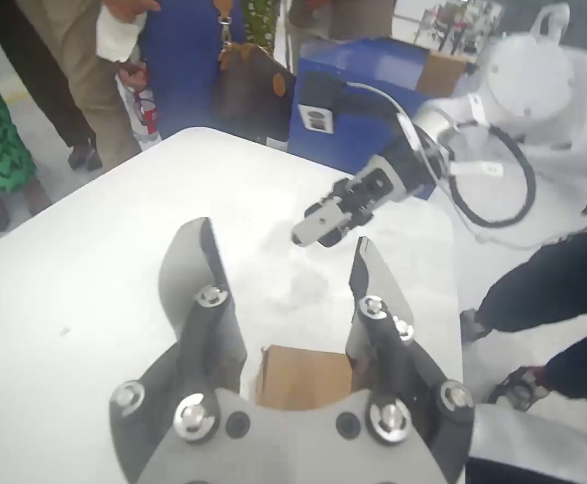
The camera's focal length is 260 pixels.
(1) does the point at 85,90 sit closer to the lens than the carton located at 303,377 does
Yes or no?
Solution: No.
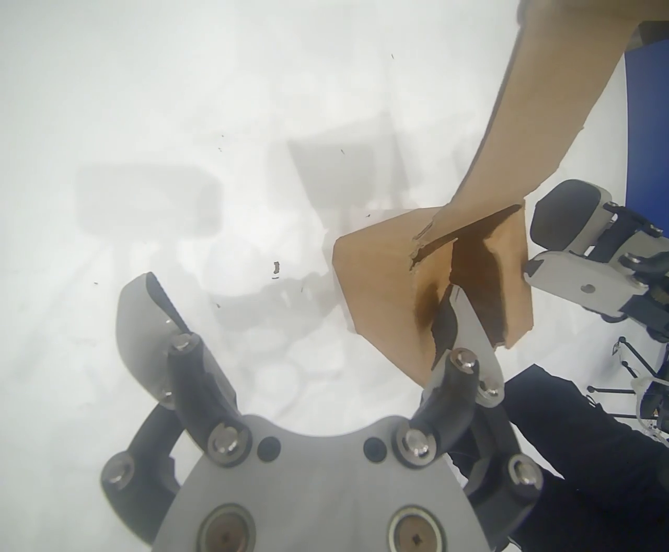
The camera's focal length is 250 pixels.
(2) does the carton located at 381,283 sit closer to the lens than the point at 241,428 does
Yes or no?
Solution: No.
